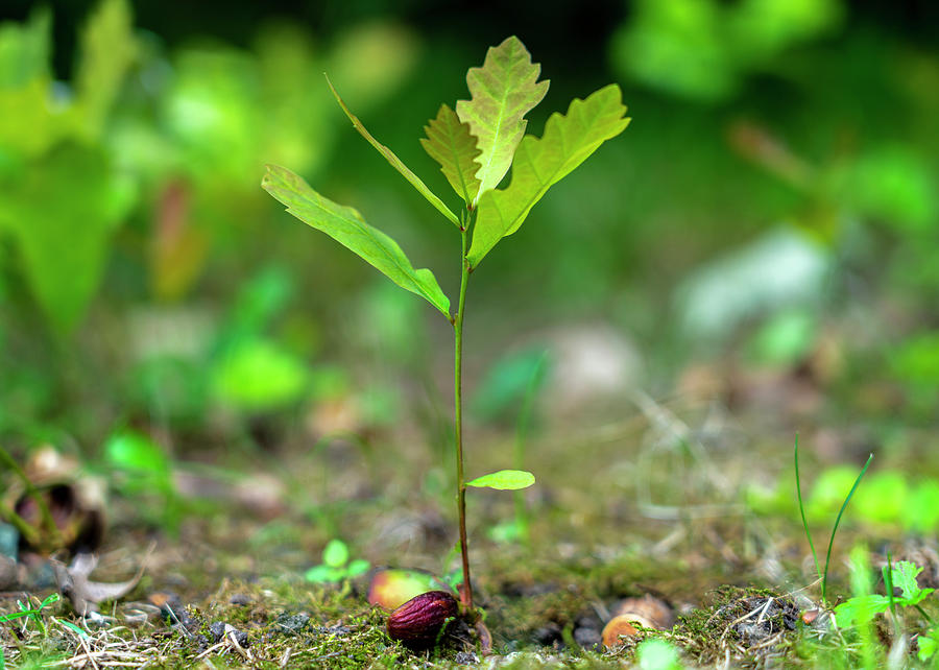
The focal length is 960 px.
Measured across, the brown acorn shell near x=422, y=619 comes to 0.014 meters.
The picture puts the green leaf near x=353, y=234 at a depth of 0.265 meters.
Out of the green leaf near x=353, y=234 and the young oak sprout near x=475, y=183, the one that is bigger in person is the young oak sprout.
